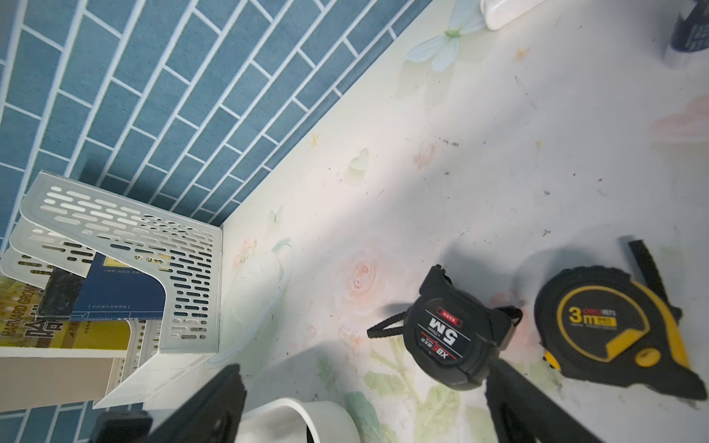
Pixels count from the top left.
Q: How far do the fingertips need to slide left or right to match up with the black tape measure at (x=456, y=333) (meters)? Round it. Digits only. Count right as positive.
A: +0.07
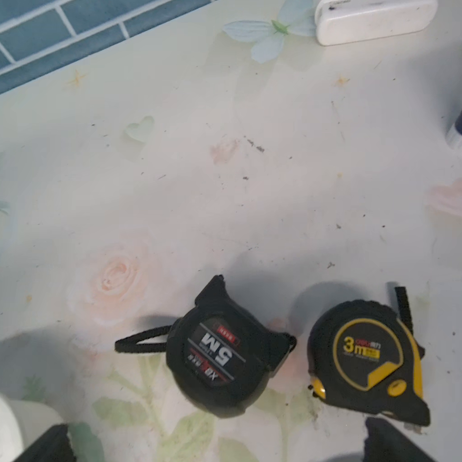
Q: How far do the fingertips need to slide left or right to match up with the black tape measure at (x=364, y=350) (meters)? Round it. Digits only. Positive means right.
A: +0.09
